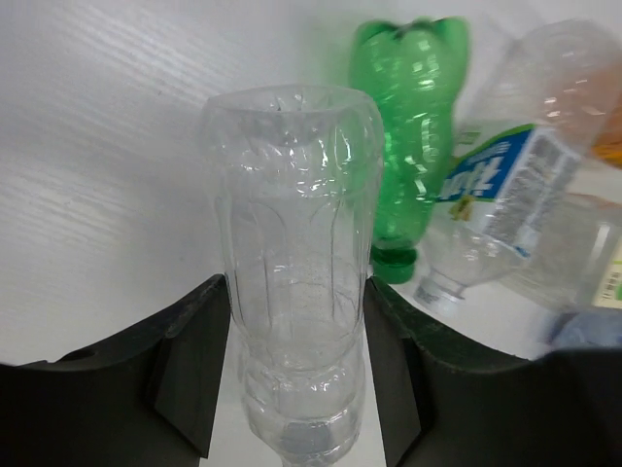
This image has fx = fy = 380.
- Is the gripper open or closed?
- The gripper is partly open, with its fingers on either side of a clear plastic item.
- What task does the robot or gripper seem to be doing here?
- Picking up or sorting plastic bottles
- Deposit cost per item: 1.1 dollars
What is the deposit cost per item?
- 1.1 dollars
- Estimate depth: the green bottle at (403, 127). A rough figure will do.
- 20 cm
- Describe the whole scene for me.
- Two dark gripper fingers reach in from the bottom of the view, with a clear plastic item between them. Beyond it, a green bottle and several other clear plastic containers, one with a blue, white and green label, lie on a pale surface. The background items are somewhat blurry.
